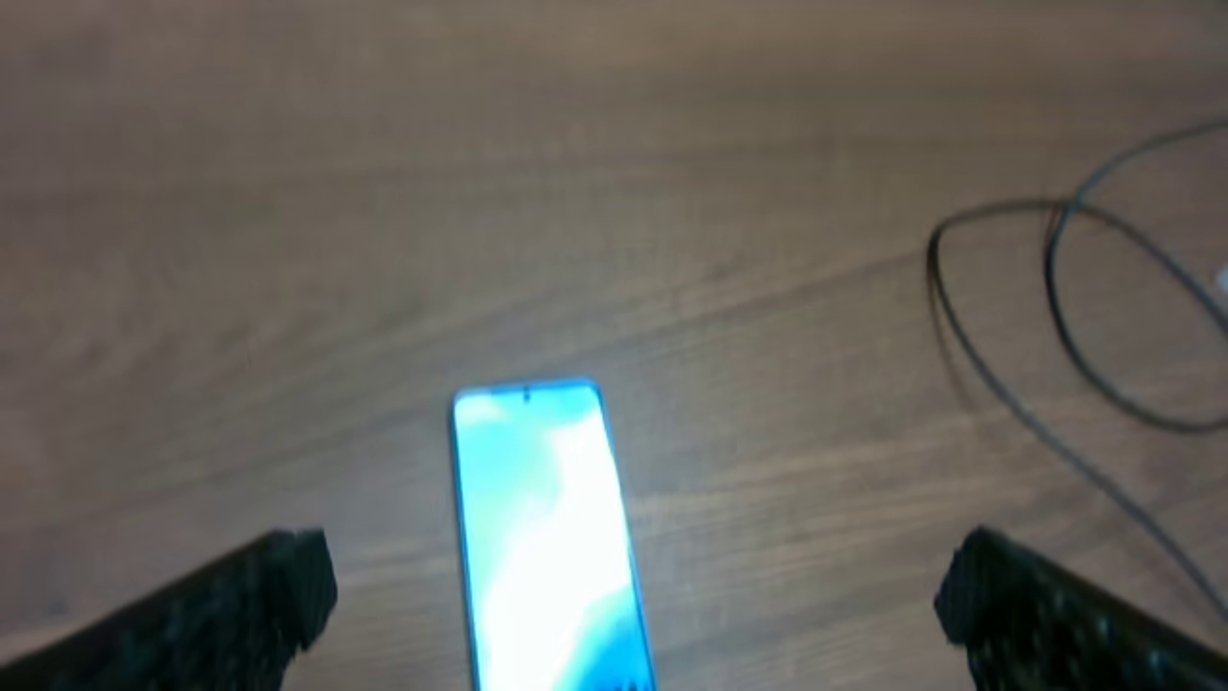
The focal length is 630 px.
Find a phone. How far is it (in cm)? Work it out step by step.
Pixel: (551, 582)
Endpoints: (462, 549), (629, 532)
Span in the image = √((629 - 462)² + (549 - 532)²) = 168 px
Real span ≈ 7.5 cm
Depth = focal length · real span / span in the image = 630 · 7.5 / 168 = 28.1 cm
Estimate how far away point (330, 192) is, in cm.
34.3
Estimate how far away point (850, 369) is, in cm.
36.6
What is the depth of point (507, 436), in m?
0.297
